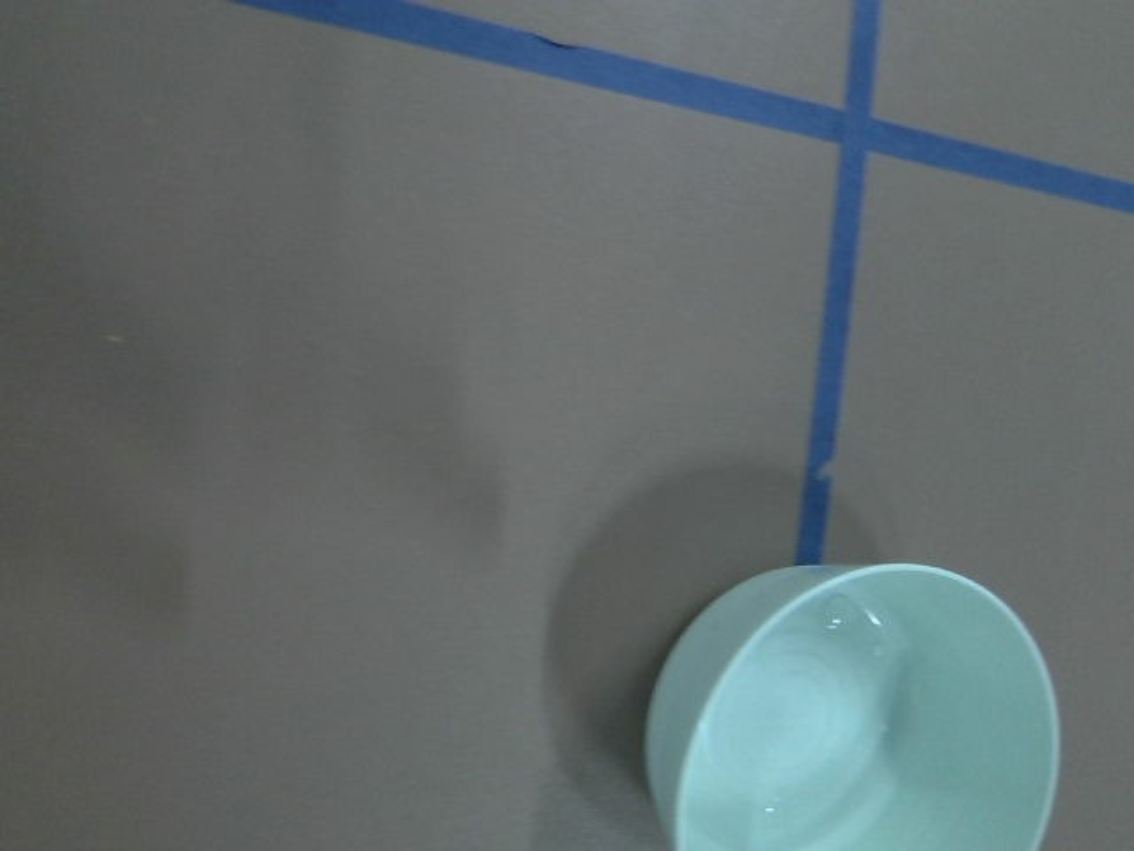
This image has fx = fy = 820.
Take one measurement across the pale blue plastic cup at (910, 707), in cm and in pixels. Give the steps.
True size ≈ 11.4 cm
Edge pixels: (651, 707), (1055, 707)
Size in the image = 1055 − 651 = 404 px
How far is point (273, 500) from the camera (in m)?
0.210
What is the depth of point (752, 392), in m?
0.248
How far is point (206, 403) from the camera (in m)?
0.203
